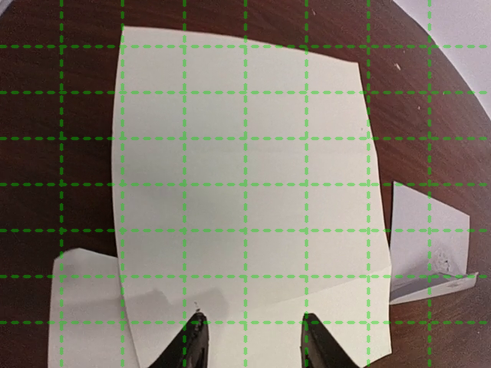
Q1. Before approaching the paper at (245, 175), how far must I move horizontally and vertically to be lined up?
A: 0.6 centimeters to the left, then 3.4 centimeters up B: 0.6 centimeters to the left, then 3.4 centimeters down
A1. A

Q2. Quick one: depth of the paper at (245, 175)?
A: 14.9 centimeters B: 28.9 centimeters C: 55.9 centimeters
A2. A

